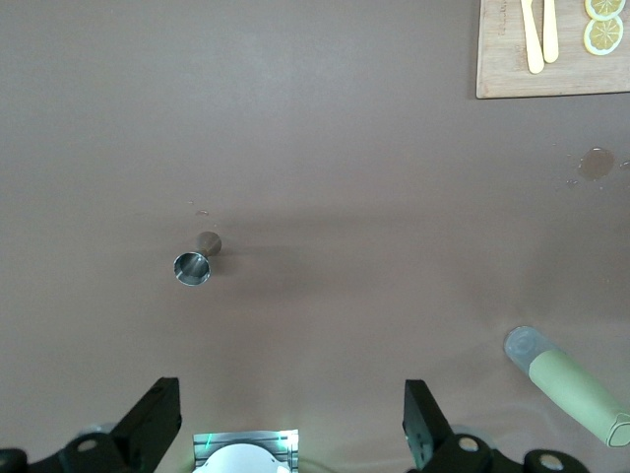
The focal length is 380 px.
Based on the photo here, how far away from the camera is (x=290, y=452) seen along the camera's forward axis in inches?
29.60

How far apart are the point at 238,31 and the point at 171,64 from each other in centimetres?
10.5

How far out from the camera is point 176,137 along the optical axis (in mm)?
562

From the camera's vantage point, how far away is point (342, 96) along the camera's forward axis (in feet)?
1.856

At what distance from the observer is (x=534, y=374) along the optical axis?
0.630m

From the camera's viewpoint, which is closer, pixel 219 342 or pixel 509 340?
pixel 219 342

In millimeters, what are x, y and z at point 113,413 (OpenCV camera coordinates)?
(-374, 315, 690)

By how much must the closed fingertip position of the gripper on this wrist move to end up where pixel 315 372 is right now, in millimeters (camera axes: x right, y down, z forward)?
(5, 181, 538)

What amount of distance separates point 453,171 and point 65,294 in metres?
0.660

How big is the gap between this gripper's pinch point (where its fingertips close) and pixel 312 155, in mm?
465

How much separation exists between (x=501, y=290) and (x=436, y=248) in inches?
6.05

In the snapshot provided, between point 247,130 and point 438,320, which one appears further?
point 438,320

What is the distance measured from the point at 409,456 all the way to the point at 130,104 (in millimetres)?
822

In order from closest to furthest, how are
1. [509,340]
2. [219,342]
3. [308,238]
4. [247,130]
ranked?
[247,130], [308,238], [219,342], [509,340]

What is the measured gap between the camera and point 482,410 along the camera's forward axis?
76.2 cm

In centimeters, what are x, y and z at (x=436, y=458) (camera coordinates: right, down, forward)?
(3.1, 5.7, 9.9)

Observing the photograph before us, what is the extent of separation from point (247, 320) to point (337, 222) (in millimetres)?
230

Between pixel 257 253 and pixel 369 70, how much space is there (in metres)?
0.330

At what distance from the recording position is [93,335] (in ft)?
2.106

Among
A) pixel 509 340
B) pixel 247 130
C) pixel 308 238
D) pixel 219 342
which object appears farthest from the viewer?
pixel 509 340

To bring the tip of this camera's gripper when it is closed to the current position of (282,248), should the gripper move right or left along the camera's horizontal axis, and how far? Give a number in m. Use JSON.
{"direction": "left", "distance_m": 0.049}

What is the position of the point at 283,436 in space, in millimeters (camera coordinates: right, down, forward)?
(-67, 379, 738)

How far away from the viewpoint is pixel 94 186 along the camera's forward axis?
1.876 feet

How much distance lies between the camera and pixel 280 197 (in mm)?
602

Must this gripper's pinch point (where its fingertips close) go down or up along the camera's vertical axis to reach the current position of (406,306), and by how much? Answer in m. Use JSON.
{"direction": "down", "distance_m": 0.055}

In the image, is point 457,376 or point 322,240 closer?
point 322,240

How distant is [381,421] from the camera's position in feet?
2.454
